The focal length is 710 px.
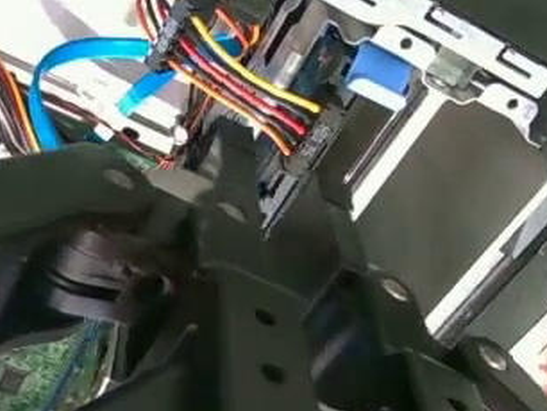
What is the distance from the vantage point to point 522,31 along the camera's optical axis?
0.17 m

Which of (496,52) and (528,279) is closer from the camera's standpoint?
(496,52)

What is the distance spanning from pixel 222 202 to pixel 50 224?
1.39 inches

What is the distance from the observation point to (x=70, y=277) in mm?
104

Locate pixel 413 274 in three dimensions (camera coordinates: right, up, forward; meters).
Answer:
(0.056, -0.028, 0.291)

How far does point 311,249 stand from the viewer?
0.444 feet

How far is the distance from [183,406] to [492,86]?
0.483 ft

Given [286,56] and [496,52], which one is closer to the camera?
[496,52]

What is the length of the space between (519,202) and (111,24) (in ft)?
0.70

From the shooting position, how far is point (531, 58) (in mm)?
181

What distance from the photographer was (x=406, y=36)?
188 millimetres

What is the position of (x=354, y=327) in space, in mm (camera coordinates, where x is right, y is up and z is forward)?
(13, -20, 115)

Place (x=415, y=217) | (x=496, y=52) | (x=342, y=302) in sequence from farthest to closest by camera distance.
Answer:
(x=415, y=217)
(x=496, y=52)
(x=342, y=302)

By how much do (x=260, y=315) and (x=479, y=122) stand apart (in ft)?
0.72

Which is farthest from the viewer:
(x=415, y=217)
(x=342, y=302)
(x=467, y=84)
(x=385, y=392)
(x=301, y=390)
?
(x=415, y=217)

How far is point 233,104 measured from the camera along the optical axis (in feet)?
0.65

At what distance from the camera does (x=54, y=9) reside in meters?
0.34

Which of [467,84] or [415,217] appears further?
[415,217]

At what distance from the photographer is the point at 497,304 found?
21.9 centimetres

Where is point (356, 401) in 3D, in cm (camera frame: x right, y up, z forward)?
(1.2, -3.0, 10.8)

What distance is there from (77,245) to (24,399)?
388 mm

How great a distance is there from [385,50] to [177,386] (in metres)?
0.14

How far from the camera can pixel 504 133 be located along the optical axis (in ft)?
0.87
